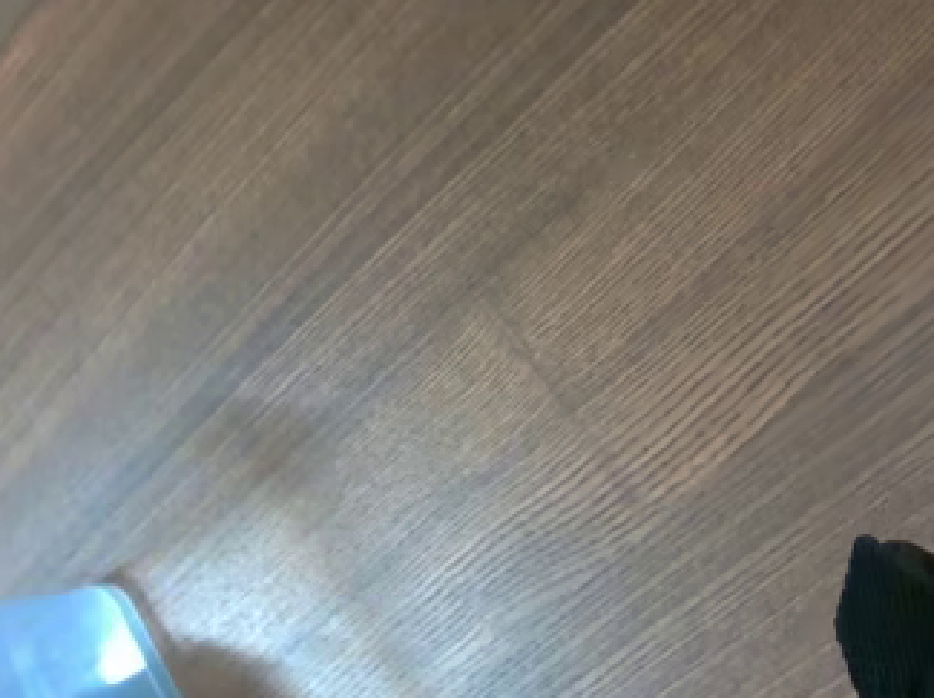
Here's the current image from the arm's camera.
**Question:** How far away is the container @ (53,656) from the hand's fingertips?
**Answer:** approx. 15.5 inches

